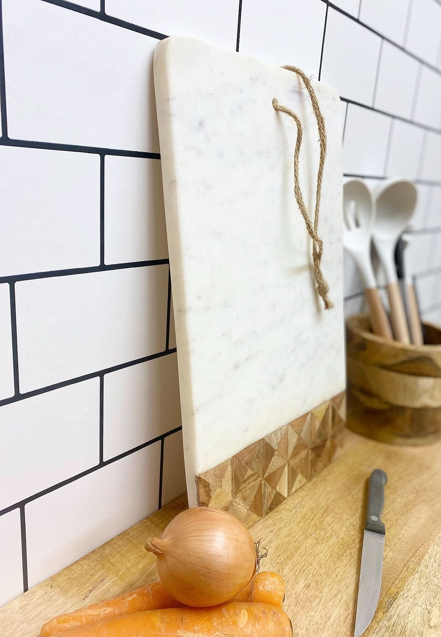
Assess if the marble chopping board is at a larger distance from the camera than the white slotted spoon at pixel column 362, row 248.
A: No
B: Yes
A: No
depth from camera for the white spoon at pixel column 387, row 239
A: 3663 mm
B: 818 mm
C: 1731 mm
B: 818 mm
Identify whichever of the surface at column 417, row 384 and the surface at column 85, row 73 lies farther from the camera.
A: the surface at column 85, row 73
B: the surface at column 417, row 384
B: the surface at column 417, row 384
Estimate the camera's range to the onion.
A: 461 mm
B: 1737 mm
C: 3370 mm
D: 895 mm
A: 461 mm
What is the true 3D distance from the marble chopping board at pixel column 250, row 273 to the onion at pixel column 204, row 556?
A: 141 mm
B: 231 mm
B: 231 mm
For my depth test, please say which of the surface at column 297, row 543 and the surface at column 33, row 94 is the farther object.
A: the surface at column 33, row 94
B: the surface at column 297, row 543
B: the surface at column 297, row 543
